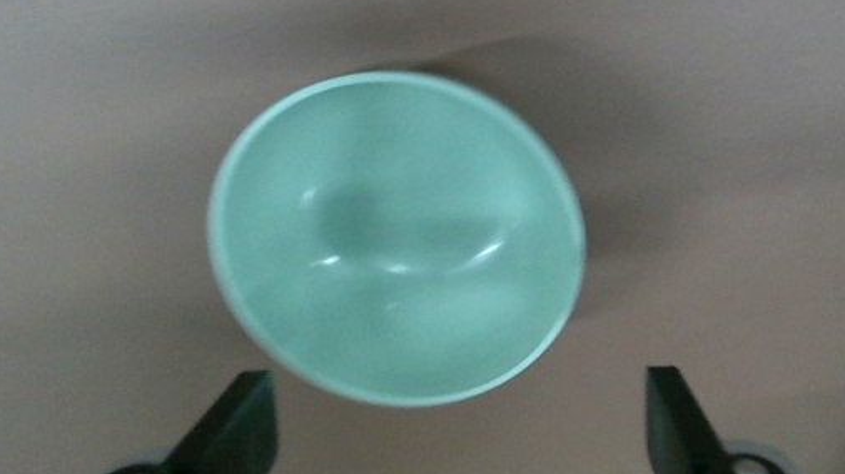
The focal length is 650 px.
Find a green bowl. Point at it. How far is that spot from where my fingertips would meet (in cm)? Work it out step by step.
Where the fingertips would meet: pixel (462, 378), depth ≈ 16.4 cm
Green bowl: pixel (398, 239), depth ≈ 28.4 cm
Ahead = object depth − fingertip depth = 28.4 − 16.4 = 12.0 cm
Right of the fingertips ≈ -3.6 cm
Down from the fingertips ≈ -1.7 cm
Distance = √(ahead² + right² + down²) = √(12.0² + (-3.6)² + (-1.7)²) = 12.6 cm
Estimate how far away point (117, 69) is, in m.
0.265
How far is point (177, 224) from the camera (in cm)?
28.9
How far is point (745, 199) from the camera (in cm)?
27.4
